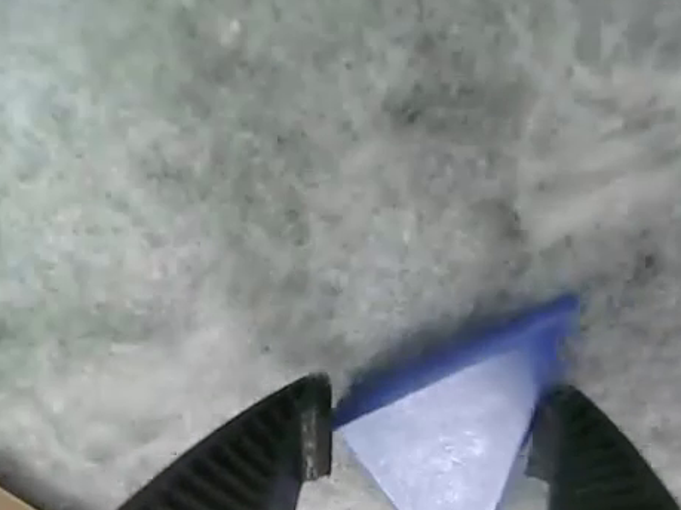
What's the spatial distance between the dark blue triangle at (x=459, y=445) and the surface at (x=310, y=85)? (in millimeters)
About 63 millimeters.

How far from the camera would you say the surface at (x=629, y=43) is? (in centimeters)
It's about 9.1 centimeters away.

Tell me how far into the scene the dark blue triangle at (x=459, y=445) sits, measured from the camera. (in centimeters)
Around 11.2 centimeters.

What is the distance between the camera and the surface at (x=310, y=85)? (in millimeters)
97 millimeters or so.

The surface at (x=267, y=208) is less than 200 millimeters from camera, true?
Yes

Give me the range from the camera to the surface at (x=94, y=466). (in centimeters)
Around 13.4 centimeters.

